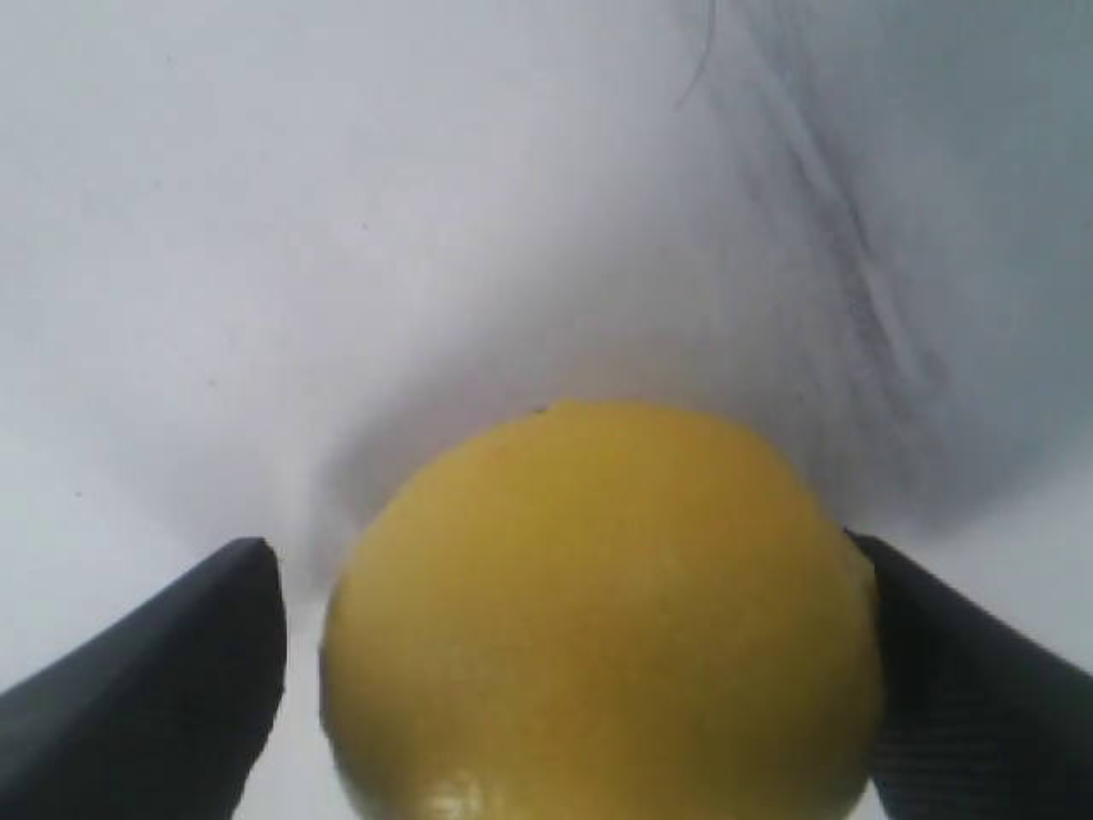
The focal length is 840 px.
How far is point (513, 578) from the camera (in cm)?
8.3
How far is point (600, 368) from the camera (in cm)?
12.1
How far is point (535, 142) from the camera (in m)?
0.114
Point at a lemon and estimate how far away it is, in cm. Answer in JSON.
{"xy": [602, 615], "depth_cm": 8.1}
